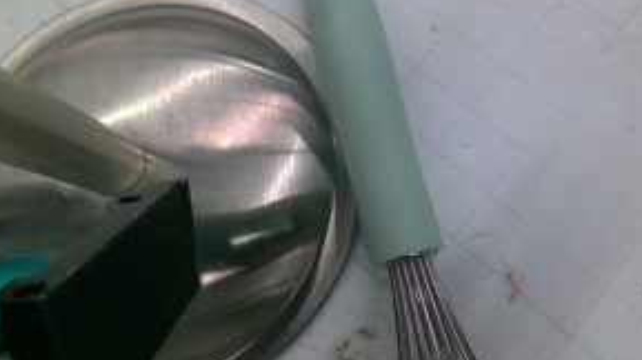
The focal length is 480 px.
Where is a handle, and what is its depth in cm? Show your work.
Position in the image: (347, 30)
Edges: (324, 97), (395, 77)
Span in pixels = √((395 − 324)² + (97 − 77)²) = 74 px
True span ≈ 2.4 cm
Depth = focal length × true span / span in pixels = 480 × 2.4 / 74 = 15.6 cm
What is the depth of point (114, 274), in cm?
6.9
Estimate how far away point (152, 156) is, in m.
0.161
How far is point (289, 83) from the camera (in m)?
0.172
